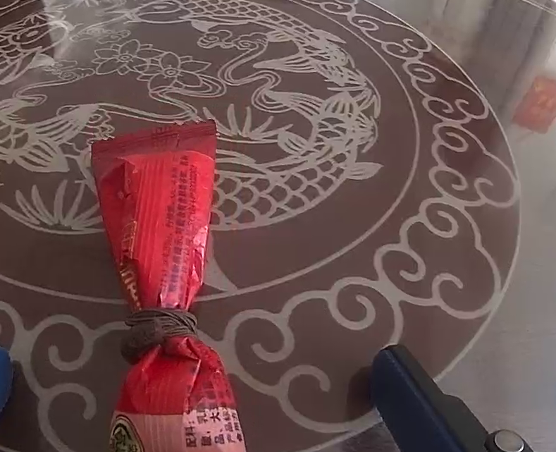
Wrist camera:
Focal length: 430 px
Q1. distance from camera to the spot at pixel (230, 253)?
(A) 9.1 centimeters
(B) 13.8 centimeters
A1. B

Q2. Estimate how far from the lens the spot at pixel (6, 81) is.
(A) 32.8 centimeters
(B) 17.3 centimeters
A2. B

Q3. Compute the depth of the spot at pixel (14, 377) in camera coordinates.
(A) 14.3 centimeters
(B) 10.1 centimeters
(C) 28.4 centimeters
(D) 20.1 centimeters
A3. B

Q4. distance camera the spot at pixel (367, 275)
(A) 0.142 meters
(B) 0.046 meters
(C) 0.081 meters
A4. A

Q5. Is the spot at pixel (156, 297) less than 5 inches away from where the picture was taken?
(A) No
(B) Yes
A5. B

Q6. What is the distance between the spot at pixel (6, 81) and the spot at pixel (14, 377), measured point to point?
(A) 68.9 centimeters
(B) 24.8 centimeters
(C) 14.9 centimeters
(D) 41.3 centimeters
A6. C

